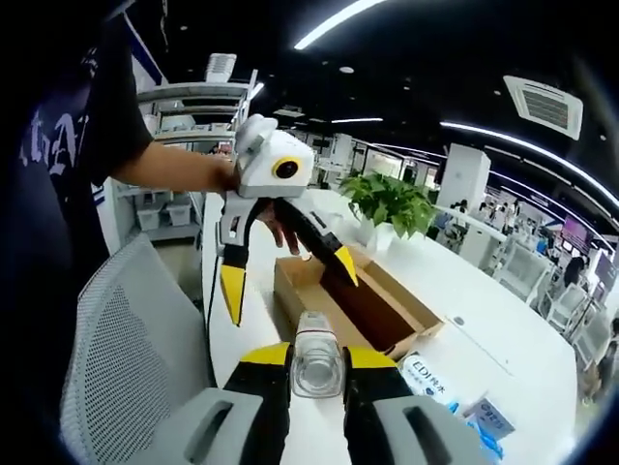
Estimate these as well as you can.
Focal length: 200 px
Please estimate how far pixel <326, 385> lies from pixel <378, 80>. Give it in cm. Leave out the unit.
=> 399.1
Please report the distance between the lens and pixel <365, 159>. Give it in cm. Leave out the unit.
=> 581.8
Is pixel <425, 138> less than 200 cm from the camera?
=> no
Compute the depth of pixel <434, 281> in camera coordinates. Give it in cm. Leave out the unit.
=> 65.4
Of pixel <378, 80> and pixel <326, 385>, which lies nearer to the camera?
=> pixel <326, 385>
